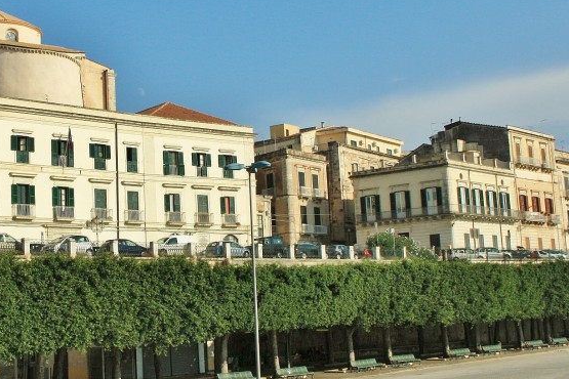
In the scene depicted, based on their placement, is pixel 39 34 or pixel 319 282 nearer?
pixel 319 282

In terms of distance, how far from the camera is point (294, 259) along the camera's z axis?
200ft

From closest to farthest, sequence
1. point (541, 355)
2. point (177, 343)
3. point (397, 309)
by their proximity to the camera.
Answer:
point (177, 343)
point (397, 309)
point (541, 355)

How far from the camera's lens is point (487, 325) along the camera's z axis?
7992cm

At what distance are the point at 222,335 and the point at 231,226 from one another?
68.8ft

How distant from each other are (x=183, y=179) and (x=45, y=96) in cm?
1160

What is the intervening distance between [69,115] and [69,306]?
23672 millimetres

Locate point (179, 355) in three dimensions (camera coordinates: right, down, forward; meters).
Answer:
(-6.08, 9.65, 57.44)

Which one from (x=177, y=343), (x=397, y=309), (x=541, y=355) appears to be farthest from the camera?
(x=541, y=355)

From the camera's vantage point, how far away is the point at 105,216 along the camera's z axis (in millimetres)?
66459

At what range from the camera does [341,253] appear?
65.6 meters

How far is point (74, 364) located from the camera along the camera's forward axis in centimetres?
5431

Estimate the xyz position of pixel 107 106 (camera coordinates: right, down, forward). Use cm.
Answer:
(-1398, -658, 7685)

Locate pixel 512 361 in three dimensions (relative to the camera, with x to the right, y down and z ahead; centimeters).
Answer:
(1532, 1159, 6937)

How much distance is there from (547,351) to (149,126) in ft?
113

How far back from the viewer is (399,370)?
62.7 m

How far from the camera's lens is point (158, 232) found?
69529 millimetres

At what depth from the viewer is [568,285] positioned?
79711 mm

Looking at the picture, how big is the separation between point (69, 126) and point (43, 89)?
5.27 m

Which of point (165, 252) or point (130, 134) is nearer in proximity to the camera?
point (165, 252)

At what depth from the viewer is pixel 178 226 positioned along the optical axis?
70.6 meters

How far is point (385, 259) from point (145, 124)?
63.6 ft
